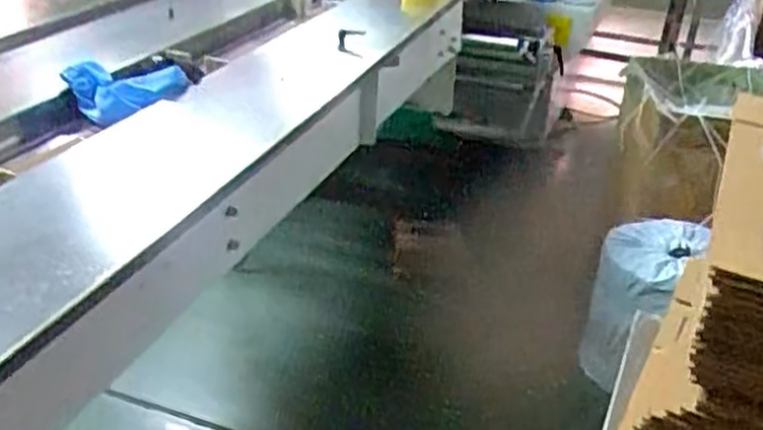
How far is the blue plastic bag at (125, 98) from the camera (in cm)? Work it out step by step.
Edges: (77, 108), (178, 66)
Real size ≈ 16.1 cm
Size in the image = √((178 − 77)² + (108 − 66)²) = 109 px
Focal length ≈ 750 px
Distance from the camera = focal length × real size / size in the image = 750 × 16.1 / 109 = 110.8 cm
